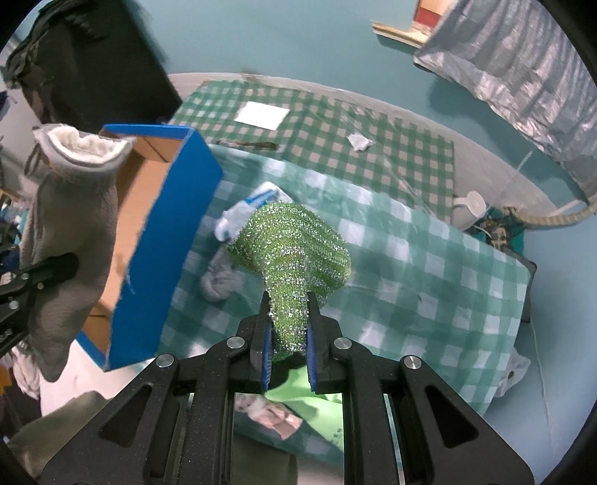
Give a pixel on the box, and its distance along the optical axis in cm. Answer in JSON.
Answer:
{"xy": [168, 239], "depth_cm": 25.4}

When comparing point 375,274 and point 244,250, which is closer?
point 244,250

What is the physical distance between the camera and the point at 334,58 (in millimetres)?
595

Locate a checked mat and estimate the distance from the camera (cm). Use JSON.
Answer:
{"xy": [335, 131], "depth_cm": 73.2}

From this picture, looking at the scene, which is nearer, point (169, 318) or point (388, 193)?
point (169, 318)

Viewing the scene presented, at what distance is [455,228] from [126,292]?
0.44 metres

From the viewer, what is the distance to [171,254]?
0.27 meters

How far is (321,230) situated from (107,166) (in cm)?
12.4

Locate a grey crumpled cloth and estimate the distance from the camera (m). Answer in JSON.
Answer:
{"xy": [220, 284], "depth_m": 0.268}

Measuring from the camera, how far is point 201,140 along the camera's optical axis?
0.823ft

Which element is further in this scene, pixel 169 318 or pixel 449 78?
pixel 449 78

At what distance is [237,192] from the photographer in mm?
328

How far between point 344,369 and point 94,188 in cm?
14.5

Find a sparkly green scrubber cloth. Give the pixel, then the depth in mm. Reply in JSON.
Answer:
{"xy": [295, 254], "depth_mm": 111}

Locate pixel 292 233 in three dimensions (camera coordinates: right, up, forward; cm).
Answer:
(0.2, 0.4, 11.6)

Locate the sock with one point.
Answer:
(67, 231)

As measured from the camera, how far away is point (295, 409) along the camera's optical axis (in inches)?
9.38

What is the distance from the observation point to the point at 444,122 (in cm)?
63.1

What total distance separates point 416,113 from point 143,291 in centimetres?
94.7

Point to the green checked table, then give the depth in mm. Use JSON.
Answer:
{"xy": [428, 284], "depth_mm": 272}

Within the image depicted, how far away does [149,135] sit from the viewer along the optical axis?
0.27 metres

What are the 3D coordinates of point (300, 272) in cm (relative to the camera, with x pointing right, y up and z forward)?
(0.6, -1.5, 10.8)

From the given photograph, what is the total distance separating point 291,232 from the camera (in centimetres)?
11.6
